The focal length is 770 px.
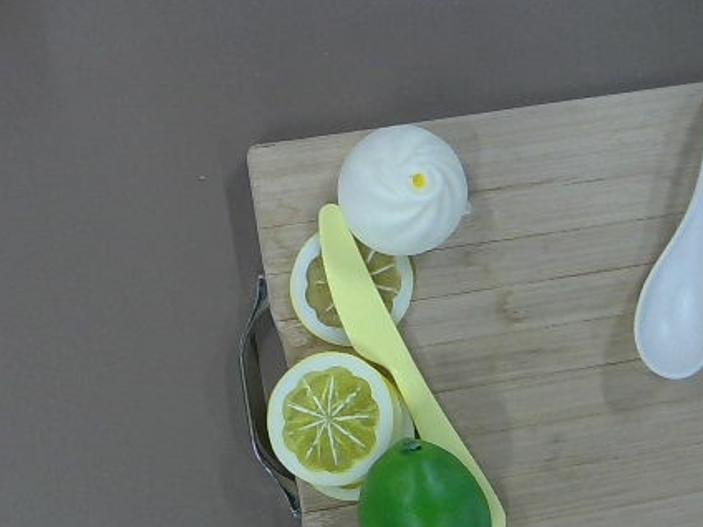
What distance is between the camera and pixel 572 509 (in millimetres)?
377

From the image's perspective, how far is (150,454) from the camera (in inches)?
14.24

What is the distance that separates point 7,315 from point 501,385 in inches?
9.32

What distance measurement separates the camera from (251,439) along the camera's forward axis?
0.369m

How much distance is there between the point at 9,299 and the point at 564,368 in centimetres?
26.7

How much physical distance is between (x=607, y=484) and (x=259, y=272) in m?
0.194

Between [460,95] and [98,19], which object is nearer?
[98,19]

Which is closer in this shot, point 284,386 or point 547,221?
point 284,386

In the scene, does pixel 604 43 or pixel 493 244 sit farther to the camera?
pixel 604 43

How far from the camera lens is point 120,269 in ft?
1.194

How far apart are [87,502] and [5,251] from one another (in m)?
0.125

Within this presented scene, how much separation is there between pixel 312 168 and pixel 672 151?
17.9 centimetres

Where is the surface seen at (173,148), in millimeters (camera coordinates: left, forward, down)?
(87, 371, -56)

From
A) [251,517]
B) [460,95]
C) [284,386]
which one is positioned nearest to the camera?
[284,386]

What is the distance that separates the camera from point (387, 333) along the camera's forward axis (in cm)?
35.7

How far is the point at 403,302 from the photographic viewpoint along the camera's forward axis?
0.364 m

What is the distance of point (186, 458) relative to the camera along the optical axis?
1.195 ft

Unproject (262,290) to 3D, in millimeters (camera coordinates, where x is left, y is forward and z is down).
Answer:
(42, 367, 13)

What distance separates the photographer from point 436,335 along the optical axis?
37.0cm

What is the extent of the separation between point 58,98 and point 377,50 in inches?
6.28

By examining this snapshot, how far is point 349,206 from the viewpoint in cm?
34.3

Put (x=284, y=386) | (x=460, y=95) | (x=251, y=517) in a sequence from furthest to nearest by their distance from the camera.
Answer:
(x=460, y=95), (x=251, y=517), (x=284, y=386)

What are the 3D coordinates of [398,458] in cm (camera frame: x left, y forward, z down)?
(-1.9, 32.6, 8.1)
